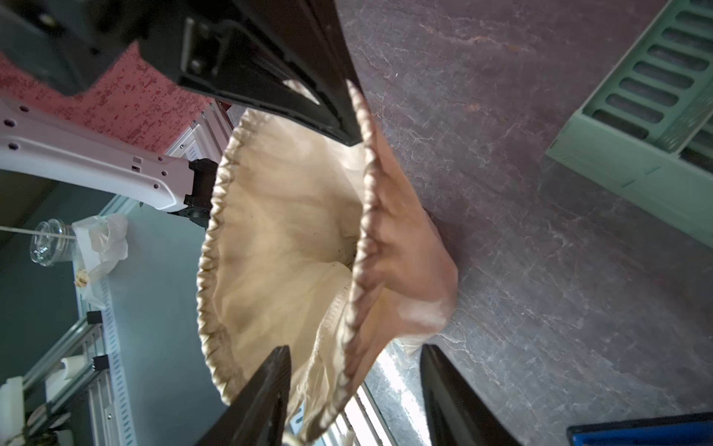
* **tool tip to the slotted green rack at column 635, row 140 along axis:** 0.177 metres
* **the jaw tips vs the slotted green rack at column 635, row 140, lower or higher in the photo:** lower
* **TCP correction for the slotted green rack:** right 0.261 metres; up 0.045 metres
